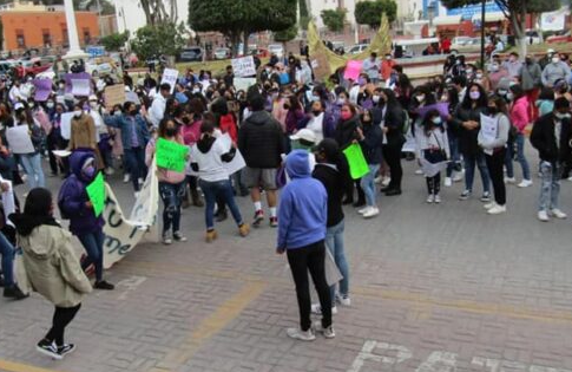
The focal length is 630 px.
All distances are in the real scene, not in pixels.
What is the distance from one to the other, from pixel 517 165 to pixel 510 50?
17.9m

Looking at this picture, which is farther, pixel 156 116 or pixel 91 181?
pixel 156 116

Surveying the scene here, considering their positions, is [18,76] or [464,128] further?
[18,76]

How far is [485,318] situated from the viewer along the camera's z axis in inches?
236

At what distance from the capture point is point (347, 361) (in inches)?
210

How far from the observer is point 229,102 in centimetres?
1175

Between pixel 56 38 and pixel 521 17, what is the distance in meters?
56.6

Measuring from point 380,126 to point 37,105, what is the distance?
811 centimetres

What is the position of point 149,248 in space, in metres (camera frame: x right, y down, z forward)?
(-1.85, 0.85, 8.45)

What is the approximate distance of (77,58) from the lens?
111 ft

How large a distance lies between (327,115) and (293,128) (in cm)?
86

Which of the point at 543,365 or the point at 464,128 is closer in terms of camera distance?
the point at 543,365

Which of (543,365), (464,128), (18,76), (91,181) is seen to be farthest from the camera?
(18,76)

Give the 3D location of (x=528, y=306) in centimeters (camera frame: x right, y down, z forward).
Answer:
(232, 115, 619)

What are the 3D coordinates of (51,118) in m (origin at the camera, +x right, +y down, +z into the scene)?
(-5.31, -1.52, 13.93)

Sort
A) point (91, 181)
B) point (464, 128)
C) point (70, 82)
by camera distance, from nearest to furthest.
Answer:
point (91, 181) → point (464, 128) → point (70, 82)

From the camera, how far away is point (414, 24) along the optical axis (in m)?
57.2

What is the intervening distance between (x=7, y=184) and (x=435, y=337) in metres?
4.62

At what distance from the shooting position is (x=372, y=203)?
368 inches

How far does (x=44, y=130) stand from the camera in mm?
13119

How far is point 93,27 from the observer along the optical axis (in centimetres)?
7384

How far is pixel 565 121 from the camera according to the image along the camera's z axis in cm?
821

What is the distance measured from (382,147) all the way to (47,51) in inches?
2232
